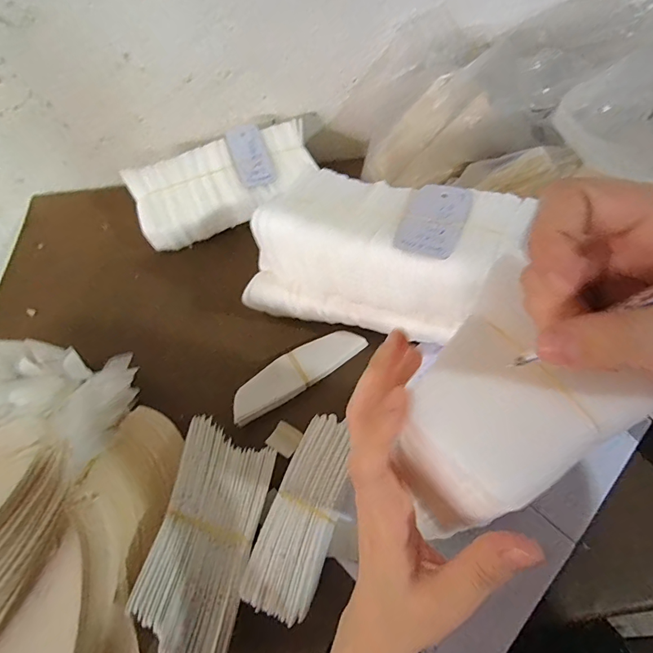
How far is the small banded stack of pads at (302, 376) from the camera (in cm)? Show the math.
Edge pixels: (233, 420), (363, 336)
Actual span ≈ 19.2 cm
Span in pixels = √((363 − 233)² + (420 − 336)²) = 155 px
Focal length ≈ 420 px
Distance = focal length × actual span ÷ span in pixels = 420 × 19.2 ÷ 155 = 52.0 cm
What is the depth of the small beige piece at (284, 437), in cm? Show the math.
Edge pixels: (295, 427), (277, 453)
Actual span ≈ 3.6 cm
Span in pixels = √((295 − 277)² + (453 − 427)²) = 32 px
Distance = focal length × actual span ÷ span in pixels = 420 × 3.6 ÷ 32 = 47.2 cm
